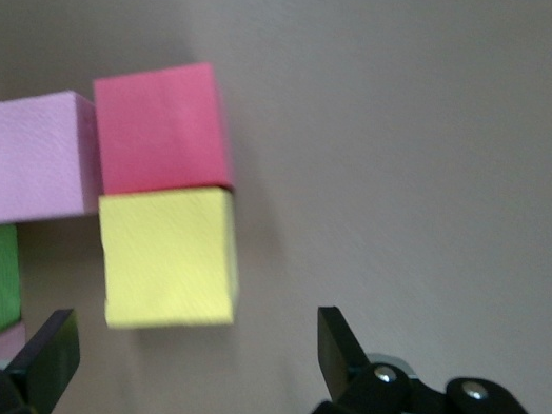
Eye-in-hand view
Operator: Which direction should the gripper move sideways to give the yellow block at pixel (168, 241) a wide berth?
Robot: right
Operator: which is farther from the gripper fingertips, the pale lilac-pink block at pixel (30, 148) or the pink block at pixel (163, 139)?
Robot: the pale lilac-pink block
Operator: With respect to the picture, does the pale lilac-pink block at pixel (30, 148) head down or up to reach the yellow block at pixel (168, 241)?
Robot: down
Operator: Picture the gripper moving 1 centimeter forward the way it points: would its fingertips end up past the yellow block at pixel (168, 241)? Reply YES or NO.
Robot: NO
